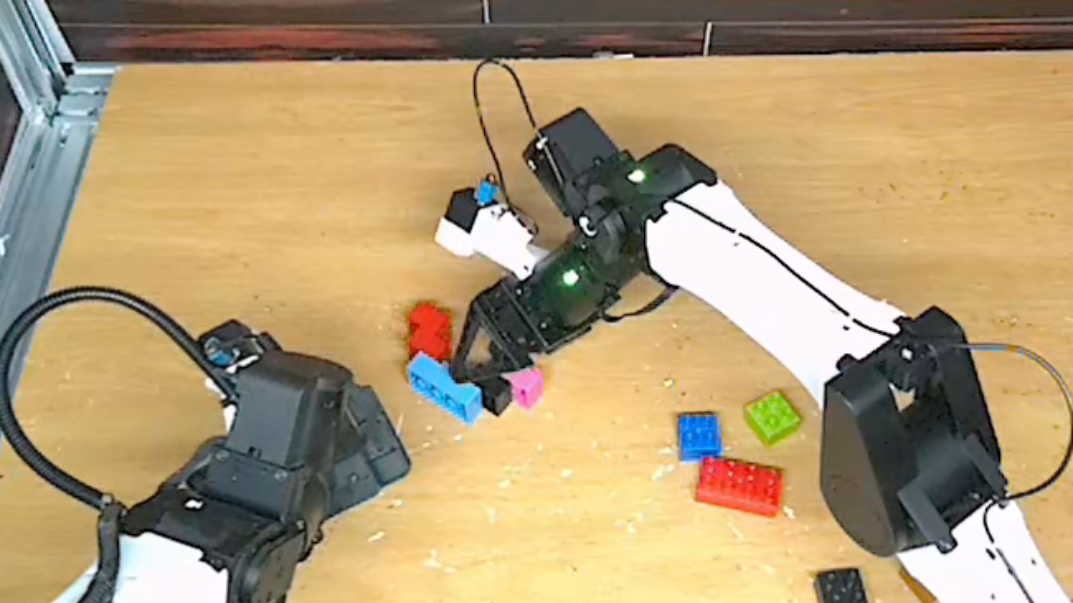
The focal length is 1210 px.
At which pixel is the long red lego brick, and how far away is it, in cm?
(733, 484), 93.1 cm
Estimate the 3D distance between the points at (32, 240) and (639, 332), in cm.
57.3
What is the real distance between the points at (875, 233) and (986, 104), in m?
0.213
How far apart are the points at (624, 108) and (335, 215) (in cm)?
30.6
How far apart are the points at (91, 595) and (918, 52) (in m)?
0.964
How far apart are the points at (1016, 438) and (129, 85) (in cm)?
90.8
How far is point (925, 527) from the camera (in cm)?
69.1
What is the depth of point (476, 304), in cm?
92.7
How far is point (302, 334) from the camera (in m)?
1.034
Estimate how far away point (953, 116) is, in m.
1.195
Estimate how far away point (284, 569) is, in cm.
65.9
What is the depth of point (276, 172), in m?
1.160
